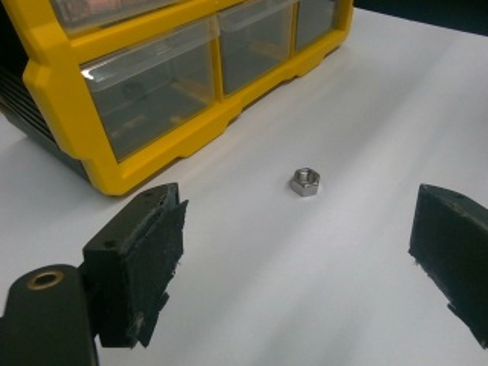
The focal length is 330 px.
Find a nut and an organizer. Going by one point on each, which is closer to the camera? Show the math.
Nut: pixel (304, 182), depth ≈ 27.2 cm
Organizer: pixel (60, 84), depth ≈ 18.1 cm
Depths: 18.1 < 27.2
Answer: organizer
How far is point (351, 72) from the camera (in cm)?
41.7
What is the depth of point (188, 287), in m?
0.213
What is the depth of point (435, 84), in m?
0.402
